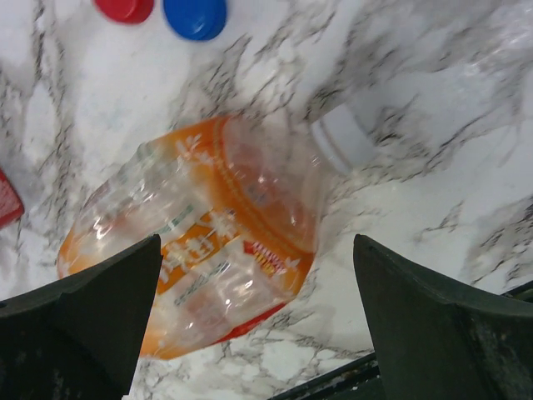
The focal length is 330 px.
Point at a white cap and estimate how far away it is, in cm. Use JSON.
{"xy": [339, 137], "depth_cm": 14.6}
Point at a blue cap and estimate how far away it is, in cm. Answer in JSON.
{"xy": [196, 20], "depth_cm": 15.7}
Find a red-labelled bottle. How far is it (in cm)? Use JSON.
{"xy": [12, 208], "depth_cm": 23.2}
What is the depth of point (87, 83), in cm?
20.3
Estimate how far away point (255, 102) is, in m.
0.180
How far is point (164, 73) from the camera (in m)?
0.186
